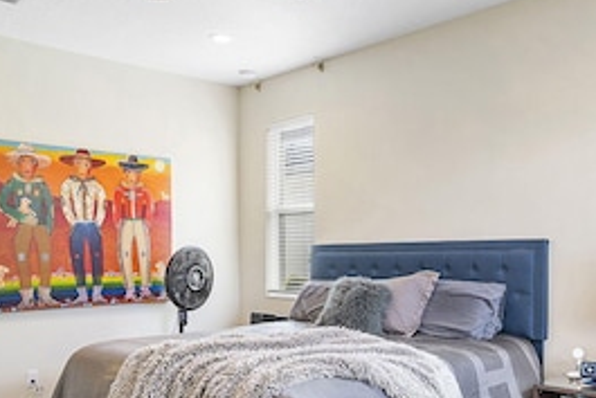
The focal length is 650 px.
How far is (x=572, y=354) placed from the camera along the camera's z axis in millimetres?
3506

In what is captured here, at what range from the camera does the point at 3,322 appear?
15.1 feet

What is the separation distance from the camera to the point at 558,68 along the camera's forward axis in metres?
3.68

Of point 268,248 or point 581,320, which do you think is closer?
point 581,320

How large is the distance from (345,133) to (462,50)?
1.15 metres

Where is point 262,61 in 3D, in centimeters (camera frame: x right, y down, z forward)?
(-26, -105, 519)

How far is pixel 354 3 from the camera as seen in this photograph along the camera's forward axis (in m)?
4.00

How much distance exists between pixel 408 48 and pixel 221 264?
8.19ft

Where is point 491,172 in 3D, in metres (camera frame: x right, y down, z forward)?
(1.21, -0.16, 3.97)

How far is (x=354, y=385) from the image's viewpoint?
248 centimetres

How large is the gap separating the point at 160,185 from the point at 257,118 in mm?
1064

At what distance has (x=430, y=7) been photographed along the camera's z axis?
4061 mm

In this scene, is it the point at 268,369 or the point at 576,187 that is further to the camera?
the point at 576,187

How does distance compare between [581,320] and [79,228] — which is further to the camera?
[79,228]

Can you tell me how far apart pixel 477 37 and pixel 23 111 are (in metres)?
3.14

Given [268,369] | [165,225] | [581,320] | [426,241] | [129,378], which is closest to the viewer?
[268,369]

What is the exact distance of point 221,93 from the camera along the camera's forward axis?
232 inches

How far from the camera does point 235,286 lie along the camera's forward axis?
589 centimetres

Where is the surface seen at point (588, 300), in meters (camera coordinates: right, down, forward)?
(1.60, 0.56, 3.45)

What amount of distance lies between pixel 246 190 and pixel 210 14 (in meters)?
2.01

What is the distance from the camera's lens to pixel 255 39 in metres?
4.66

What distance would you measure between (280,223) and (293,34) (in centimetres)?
174

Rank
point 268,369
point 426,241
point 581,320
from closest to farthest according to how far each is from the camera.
1. point 268,369
2. point 581,320
3. point 426,241
